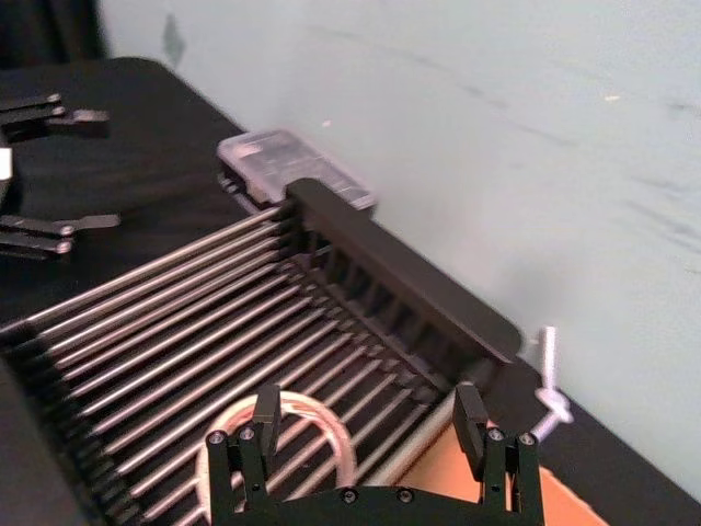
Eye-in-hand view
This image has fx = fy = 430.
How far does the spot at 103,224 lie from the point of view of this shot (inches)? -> 9.8
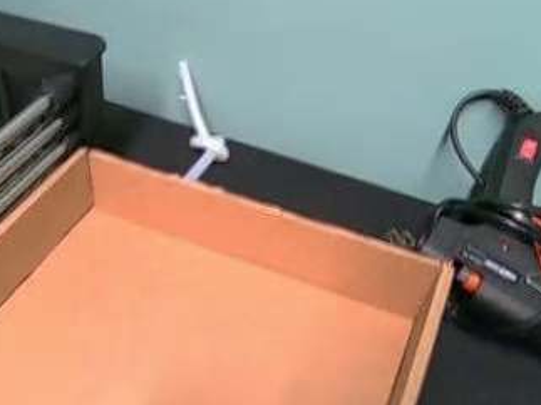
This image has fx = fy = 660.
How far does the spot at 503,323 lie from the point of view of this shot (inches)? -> 12.5
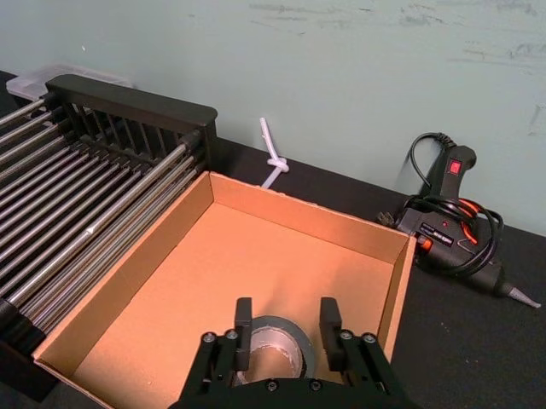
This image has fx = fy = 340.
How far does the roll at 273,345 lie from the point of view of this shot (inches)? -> 9.6
